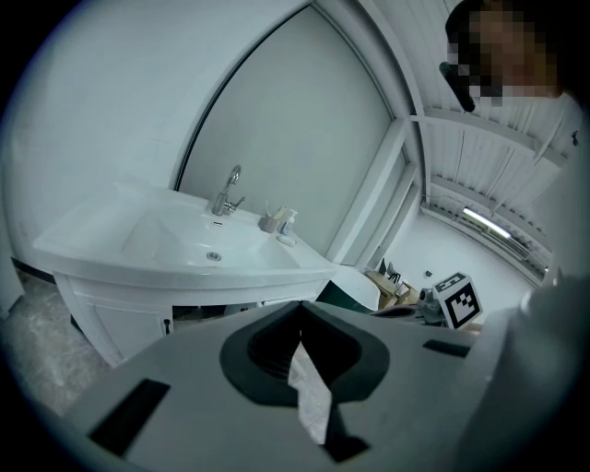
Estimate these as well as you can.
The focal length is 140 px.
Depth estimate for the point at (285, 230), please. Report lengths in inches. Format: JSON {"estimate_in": 34}
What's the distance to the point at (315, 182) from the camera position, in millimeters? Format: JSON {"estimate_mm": 1135}
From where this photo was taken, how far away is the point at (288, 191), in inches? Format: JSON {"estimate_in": 40}
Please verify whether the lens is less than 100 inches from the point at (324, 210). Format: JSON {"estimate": true}
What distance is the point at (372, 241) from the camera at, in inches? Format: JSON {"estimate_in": 88}
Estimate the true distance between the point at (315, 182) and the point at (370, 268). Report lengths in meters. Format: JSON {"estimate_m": 2.43}
